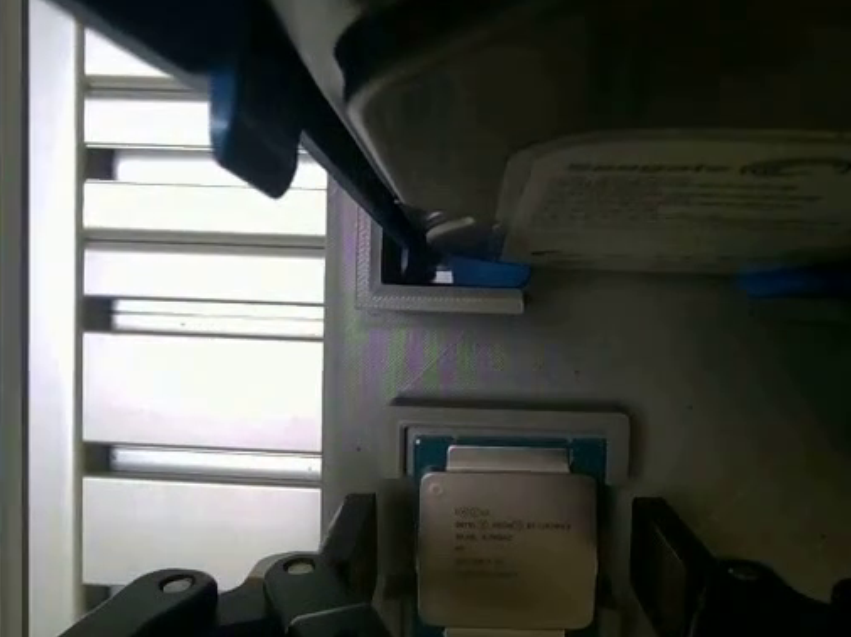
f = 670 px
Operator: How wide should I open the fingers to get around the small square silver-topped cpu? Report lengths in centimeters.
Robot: 4.2 cm
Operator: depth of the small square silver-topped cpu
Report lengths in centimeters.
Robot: 15.5 cm
